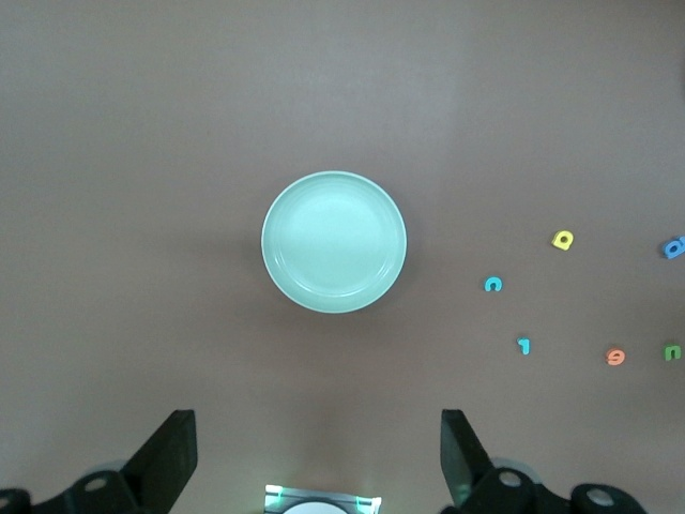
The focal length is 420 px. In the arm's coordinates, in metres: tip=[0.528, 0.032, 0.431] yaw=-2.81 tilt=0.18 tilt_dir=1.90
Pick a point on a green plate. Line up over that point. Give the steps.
Green plate: at (334, 241)
Spot straight below the gripper: (337, 223)
Gap right in the picture ≈ -0.006 m
Gap up in the picture ≈ -0.026 m
Picture right, in the arm's axes = (cos(yaw), sin(yaw)) = (cos(-2.81), sin(-2.81)) = (-0.946, -0.326)
Picture up, in the arm's axes = (-sin(yaw), cos(yaw)) = (0.326, -0.946)
Move = gap right × picture right + gap up × picture up = -0.006 × (-0.946, -0.326) + (-0.026) × (0.326, -0.946) = (-0.003, 0.027) m
New position = tip + move = (0.528, 0.032) + (-0.003, 0.027) = (0.525, 0.059) m
Length of the move = √((-0.003)² + 0.027²) = 0.027 m
Lined up before the move (within 0.02 m)? 0.027 ≥ 0.02, so no
